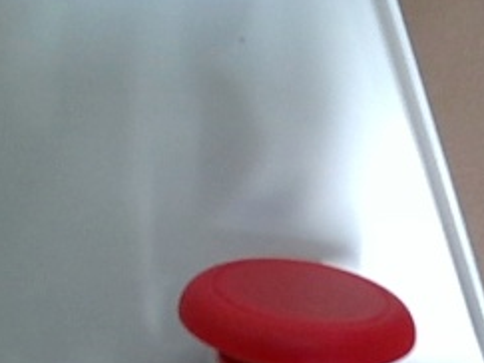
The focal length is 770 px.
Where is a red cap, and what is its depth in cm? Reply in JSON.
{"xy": [299, 330], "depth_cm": 12.4}
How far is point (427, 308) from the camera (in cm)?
17.7
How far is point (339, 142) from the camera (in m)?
0.169
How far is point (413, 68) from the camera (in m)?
0.170
